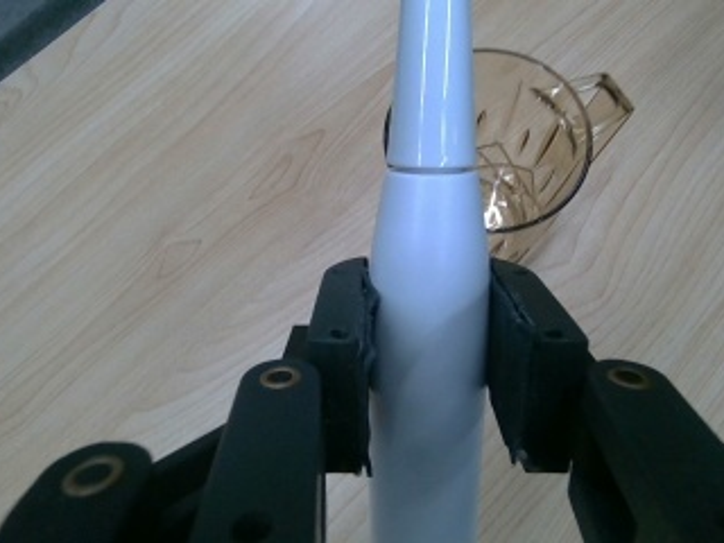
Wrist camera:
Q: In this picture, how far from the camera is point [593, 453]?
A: 7.0cm.
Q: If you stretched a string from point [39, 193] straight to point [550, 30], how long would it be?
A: 33.8cm.
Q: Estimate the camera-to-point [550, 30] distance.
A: 30.9cm.
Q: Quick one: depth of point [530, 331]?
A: 7.6cm.
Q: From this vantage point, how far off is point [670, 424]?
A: 6.0cm.
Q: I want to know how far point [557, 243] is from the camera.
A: 27.1cm.
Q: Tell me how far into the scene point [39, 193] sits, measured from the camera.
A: 30.9cm.
